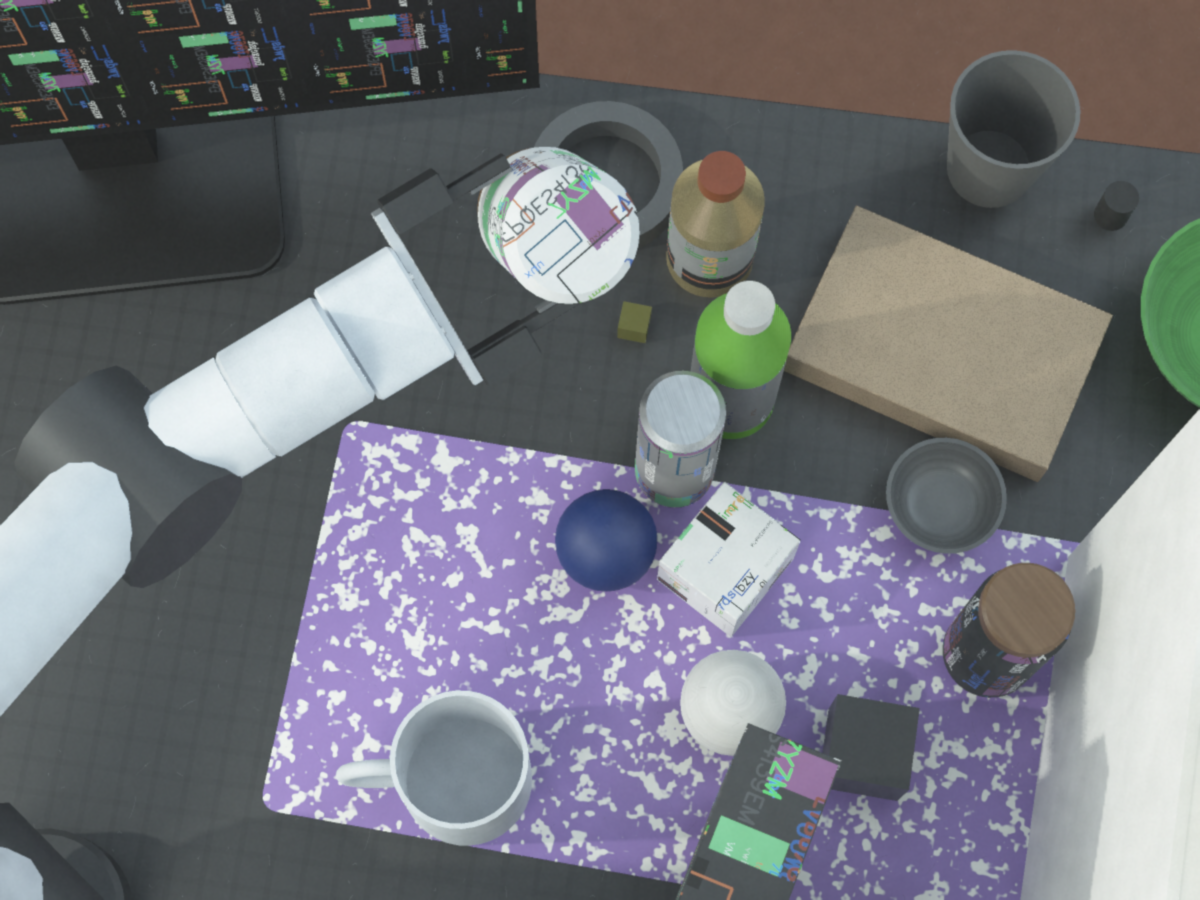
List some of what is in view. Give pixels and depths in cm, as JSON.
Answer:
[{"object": "cube", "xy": [634, 322], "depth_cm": 143.1}]

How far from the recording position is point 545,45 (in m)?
2.515

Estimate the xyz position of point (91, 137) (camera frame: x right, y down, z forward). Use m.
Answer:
(-0.343, -0.211, 1.426)

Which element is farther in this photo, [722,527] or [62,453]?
[722,527]

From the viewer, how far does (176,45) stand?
130.0 cm

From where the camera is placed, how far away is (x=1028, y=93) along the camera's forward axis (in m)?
1.441

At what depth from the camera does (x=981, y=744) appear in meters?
1.367

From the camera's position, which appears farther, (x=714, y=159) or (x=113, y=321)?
(x=113, y=321)

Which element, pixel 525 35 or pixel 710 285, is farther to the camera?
pixel 710 285

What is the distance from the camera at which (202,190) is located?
4.816 ft

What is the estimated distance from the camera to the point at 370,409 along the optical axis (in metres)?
1.432

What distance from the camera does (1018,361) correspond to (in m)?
1.412

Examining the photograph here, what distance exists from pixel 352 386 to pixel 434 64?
347 mm

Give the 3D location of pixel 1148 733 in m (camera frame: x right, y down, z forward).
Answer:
(0.279, 0.144, 1.076)

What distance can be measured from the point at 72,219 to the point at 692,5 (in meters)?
1.230

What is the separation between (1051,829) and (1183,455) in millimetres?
281

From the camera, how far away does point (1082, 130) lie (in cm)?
248.6

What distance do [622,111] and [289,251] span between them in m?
0.251
